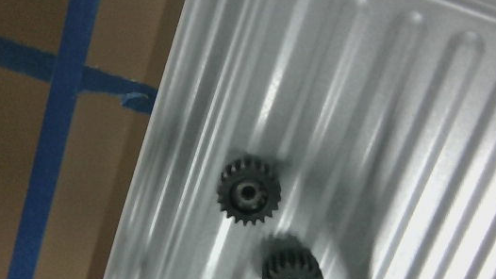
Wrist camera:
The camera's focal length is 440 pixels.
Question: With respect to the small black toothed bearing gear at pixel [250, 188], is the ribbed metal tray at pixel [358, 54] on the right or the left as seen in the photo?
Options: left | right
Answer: right

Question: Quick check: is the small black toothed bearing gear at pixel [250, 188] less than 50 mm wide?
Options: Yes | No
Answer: Yes

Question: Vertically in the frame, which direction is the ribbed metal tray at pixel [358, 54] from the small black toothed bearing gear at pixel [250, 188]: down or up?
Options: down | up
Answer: up

